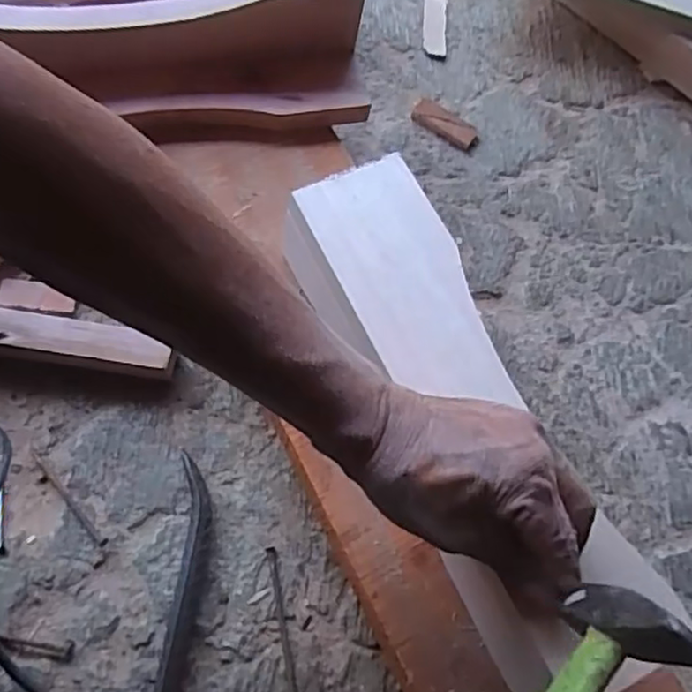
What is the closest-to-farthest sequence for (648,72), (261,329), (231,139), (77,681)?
(261,329) → (77,681) → (231,139) → (648,72)

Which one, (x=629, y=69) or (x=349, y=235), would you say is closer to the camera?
(x=349, y=235)

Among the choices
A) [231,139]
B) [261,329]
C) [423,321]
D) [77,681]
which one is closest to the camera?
[261,329]

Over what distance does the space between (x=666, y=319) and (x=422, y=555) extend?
0.32m

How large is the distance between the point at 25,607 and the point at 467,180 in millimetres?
509

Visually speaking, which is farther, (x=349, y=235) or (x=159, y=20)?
(x=159, y=20)

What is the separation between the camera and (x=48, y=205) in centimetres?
23.5

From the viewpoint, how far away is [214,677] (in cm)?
46.9

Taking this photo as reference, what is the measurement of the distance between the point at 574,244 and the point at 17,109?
0.52 meters

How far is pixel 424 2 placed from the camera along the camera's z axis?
0.70m

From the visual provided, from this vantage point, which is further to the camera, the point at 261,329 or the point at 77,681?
the point at 77,681

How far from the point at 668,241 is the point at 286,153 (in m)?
0.36

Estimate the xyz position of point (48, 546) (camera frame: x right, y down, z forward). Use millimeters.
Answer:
(-216, 144, 482)

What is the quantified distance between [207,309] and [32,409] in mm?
319

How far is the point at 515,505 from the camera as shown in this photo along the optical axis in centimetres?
31.5

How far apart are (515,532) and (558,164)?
1.436ft

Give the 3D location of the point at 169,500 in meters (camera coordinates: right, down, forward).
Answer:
(-0.132, 0.114, 0.501)

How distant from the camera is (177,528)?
1.624 ft

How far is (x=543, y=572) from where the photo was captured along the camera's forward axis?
0.34m

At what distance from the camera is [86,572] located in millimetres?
480

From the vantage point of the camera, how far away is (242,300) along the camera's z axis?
0.914 feet

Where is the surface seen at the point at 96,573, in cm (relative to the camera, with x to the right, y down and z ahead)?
(-17.9, 16.2, 48.1)

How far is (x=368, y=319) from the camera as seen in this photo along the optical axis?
41.0 centimetres
